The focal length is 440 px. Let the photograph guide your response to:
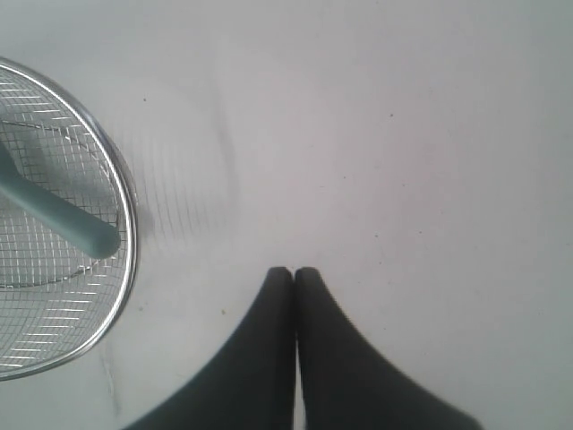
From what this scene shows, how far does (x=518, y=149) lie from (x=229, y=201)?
0.176 metres

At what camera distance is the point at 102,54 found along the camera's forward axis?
0.290 metres

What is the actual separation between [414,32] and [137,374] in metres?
0.302

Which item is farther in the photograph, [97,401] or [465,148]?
[97,401]

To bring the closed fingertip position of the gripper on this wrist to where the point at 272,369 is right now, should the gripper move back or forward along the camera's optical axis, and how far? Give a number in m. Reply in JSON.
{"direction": "back", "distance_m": 0.047}

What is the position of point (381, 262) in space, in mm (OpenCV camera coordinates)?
(61, 42, 279)

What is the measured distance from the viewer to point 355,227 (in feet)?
0.912

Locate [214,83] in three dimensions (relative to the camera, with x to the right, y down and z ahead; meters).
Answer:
(-0.045, -0.071, 0.279)

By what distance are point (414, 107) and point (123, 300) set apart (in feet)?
0.665

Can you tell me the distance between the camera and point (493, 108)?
0.820 feet

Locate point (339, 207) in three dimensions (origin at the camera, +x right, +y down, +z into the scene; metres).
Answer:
(0.034, 0.007, 0.278)

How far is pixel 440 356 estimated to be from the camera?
282 mm

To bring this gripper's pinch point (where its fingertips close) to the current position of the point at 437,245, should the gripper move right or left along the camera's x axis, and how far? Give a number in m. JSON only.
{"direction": "right", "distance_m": 0.091}

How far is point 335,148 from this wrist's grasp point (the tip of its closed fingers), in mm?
166

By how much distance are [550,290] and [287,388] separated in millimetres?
223

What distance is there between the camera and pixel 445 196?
0.263 m

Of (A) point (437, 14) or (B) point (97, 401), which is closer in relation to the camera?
(A) point (437, 14)

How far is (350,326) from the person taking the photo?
0.286 feet

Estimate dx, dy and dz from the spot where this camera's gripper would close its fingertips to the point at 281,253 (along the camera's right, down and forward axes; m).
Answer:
(-0.004, 0.005, 0.172)

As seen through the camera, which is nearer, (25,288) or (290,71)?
(290,71)

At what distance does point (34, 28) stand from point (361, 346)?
314 mm

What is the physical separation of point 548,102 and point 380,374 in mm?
231

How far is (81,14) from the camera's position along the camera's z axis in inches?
11.31

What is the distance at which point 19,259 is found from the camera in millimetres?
334

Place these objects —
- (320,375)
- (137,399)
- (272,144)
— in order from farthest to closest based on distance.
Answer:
(137,399) > (272,144) > (320,375)

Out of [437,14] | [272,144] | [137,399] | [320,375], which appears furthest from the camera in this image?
[137,399]

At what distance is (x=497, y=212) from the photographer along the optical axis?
259 millimetres
